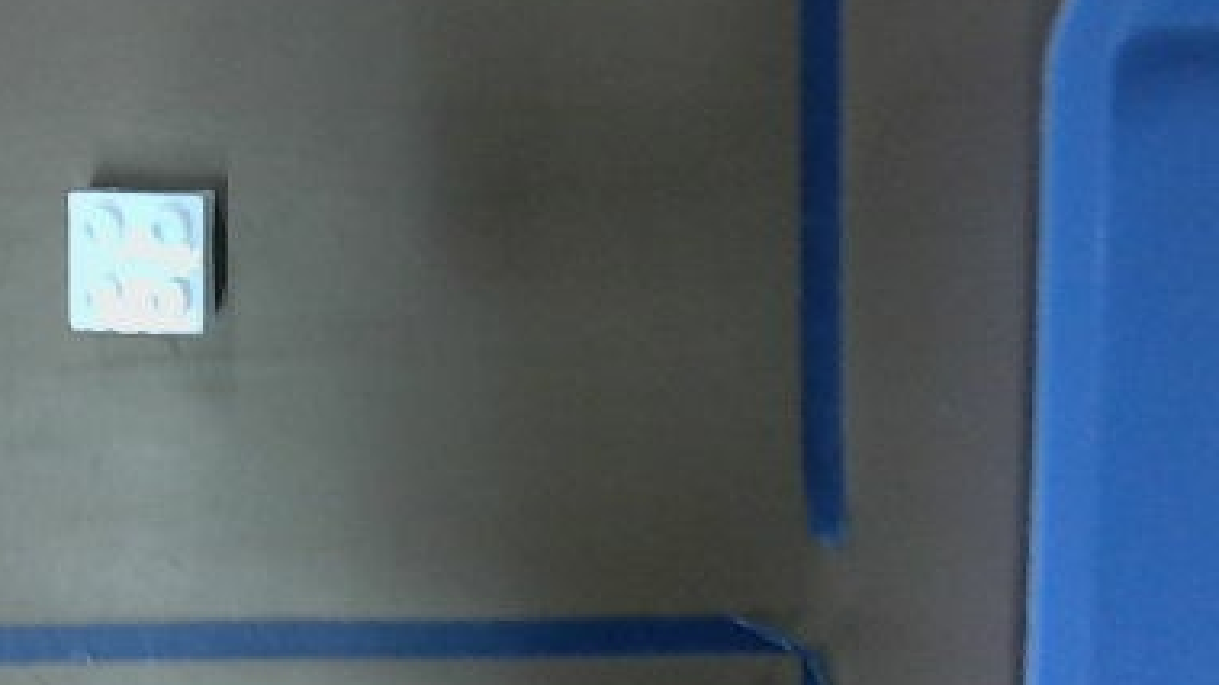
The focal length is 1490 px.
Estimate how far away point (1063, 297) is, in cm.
33.4
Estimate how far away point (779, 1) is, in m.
0.358
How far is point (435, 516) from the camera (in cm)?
37.7
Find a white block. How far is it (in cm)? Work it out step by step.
Pixel: (143, 274)
Endpoints: (69, 262), (210, 262)
Size in pixels = 210 − 69 = 141 px
Actual size ≈ 3.3 cm
Depth = focal length × actual size / size in pixels = 1490 × 3.3 / 141 = 34.9 cm
